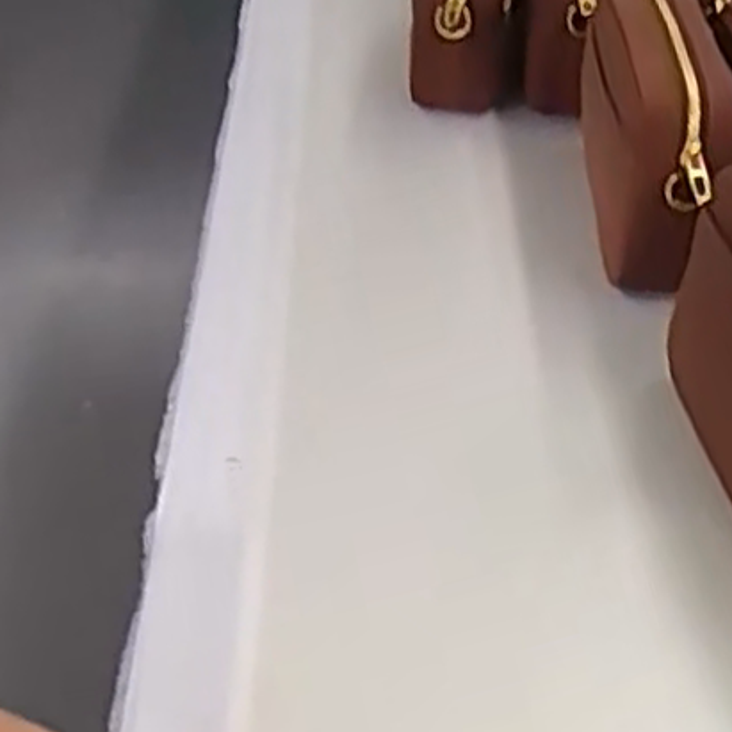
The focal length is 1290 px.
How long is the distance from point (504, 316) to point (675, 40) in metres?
0.174

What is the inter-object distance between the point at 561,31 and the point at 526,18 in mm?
26

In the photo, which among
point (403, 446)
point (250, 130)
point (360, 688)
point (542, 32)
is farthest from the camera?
point (250, 130)

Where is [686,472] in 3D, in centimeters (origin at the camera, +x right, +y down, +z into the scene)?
(15.0, 5.0, 60.1)

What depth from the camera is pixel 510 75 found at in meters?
0.831

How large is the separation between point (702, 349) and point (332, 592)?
22.2cm

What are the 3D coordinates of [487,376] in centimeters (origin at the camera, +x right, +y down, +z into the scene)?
(6.6, 0.5, 69.2)

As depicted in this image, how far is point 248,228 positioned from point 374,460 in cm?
17.2

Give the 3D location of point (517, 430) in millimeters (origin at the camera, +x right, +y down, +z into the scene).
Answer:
(79, 33, 666)

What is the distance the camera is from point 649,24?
0.690 m

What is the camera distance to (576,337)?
0.676 meters

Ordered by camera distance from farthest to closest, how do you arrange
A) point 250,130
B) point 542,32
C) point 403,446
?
point 250,130
point 542,32
point 403,446

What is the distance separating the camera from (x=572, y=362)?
671mm

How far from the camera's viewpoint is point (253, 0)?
1071mm

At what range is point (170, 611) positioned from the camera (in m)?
0.519

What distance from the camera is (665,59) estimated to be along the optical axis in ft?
2.095

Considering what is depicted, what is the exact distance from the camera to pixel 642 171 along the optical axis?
63.5 centimetres

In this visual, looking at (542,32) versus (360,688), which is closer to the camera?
(360,688)

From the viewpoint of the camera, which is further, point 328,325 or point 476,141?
point 476,141

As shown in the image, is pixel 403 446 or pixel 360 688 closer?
pixel 360 688

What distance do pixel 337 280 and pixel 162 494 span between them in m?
0.204

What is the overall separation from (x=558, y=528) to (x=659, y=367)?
0.095m

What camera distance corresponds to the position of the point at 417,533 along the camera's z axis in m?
0.665
